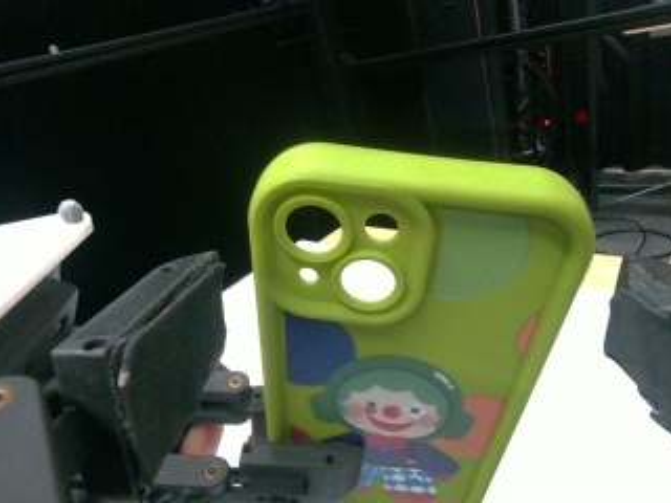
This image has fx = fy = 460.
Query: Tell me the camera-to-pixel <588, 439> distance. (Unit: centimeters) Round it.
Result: 29 centimetres
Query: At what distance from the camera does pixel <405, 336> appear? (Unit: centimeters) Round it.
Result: 11 centimetres
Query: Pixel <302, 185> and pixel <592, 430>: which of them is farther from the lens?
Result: pixel <592, 430>
